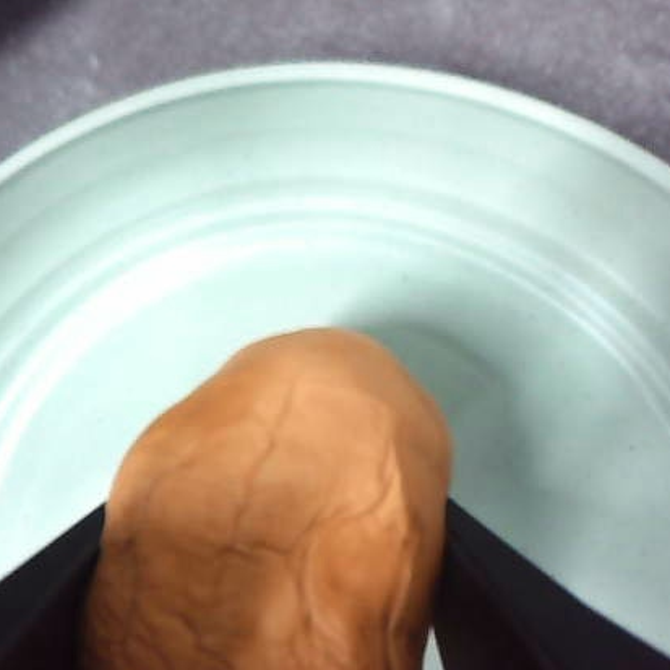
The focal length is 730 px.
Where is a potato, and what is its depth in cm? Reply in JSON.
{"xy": [258, 607], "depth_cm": 8.5}
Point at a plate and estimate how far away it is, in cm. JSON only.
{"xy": [565, 287], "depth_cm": 13.2}
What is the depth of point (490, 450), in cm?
13.9
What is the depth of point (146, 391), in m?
0.150
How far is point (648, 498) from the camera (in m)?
0.129
